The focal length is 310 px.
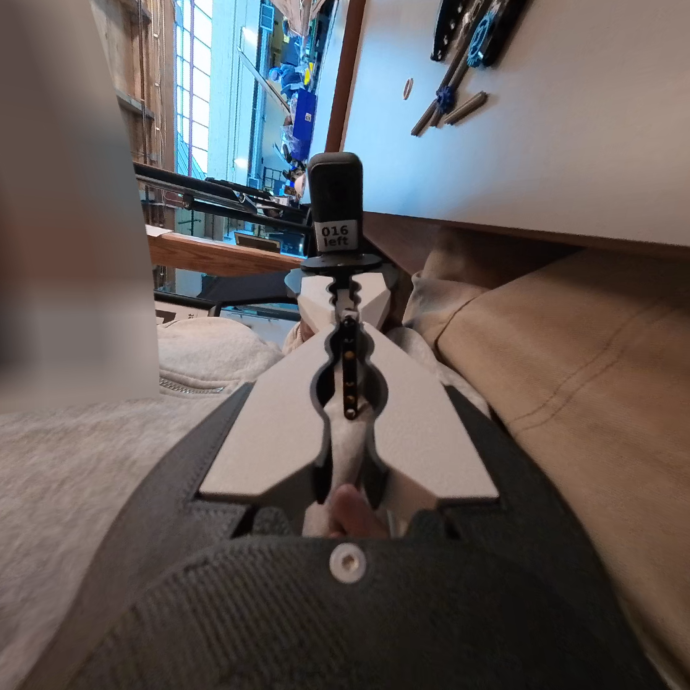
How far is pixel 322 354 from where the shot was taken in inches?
4.22

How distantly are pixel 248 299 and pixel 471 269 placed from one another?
1.01 metres

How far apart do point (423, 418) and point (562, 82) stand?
5.32 inches

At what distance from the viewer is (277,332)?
14.225 ft

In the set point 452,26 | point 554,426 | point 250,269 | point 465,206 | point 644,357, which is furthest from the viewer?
point 250,269

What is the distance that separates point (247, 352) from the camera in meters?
0.26

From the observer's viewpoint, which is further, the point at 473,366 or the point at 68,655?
the point at 473,366

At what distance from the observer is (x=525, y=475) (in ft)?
0.22

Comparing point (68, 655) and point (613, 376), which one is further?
point (613, 376)

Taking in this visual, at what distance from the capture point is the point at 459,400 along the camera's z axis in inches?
3.43

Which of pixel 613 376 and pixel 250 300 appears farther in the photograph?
pixel 250 300

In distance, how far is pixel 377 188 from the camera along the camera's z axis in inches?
13.63

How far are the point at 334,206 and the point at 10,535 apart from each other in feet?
0.89

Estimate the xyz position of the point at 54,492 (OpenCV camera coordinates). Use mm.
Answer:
(-127, 64, 136)

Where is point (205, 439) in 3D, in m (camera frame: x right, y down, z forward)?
(-0.034, 0.023, 0.076)

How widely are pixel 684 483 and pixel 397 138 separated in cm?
32.3

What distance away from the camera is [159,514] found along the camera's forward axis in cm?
6.0

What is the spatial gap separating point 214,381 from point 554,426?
8.24 inches

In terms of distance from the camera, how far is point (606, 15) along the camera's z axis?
10.1 cm

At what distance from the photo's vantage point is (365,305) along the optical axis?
18.9 cm

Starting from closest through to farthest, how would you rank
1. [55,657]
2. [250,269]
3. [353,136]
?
[55,657] → [353,136] → [250,269]

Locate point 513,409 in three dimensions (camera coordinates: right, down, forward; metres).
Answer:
(0.081, 0.031, 0.146)

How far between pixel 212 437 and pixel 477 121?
0.655 ft
